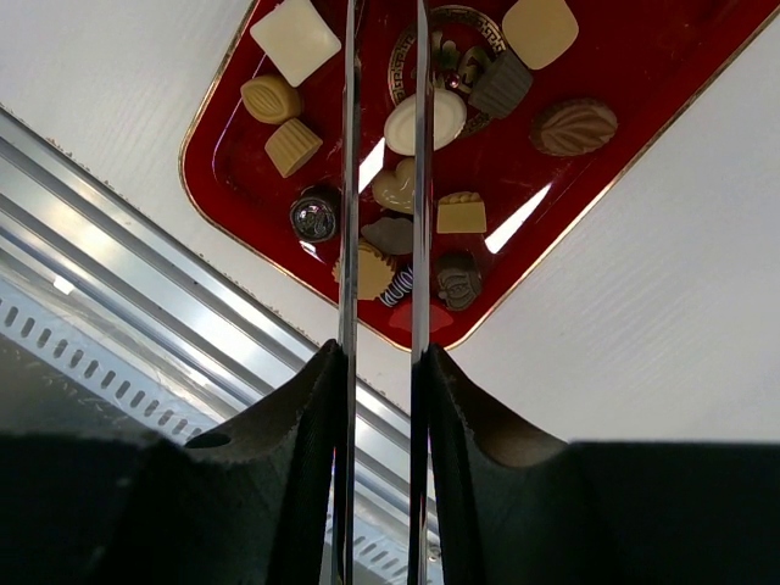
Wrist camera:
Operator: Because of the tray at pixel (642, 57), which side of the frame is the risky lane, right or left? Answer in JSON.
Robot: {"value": "right"}
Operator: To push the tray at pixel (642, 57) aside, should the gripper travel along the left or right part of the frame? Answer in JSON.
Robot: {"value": "right"}
